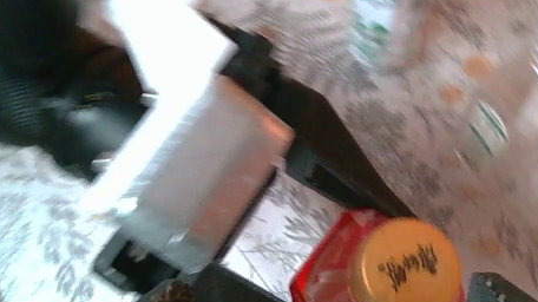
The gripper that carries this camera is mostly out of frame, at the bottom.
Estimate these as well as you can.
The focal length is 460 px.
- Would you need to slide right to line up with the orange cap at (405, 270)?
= Yes
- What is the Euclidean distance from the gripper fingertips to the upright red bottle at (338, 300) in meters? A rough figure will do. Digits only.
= 0.08
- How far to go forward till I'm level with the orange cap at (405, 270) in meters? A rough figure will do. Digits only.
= 0.03
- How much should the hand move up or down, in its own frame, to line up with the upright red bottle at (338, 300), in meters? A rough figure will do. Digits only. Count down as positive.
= 0.06
